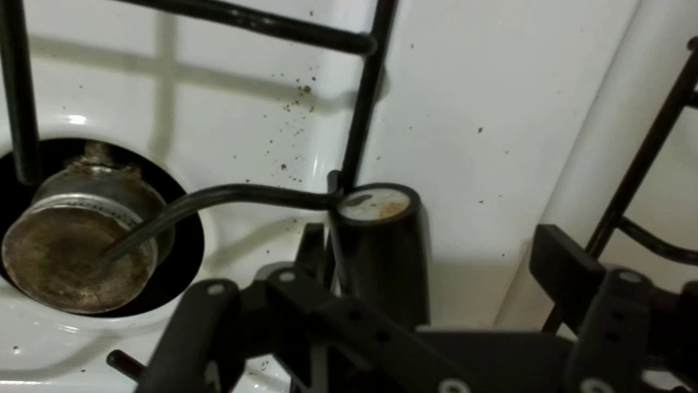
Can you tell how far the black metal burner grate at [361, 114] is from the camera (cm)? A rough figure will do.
17 cm

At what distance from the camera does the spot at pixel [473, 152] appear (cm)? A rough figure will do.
18 cm

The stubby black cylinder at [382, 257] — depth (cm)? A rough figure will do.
17 cm

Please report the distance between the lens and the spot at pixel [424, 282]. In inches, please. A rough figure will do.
7 in

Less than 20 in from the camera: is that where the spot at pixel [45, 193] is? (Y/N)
Y

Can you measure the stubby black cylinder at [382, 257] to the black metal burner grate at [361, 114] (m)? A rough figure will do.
0.06 m

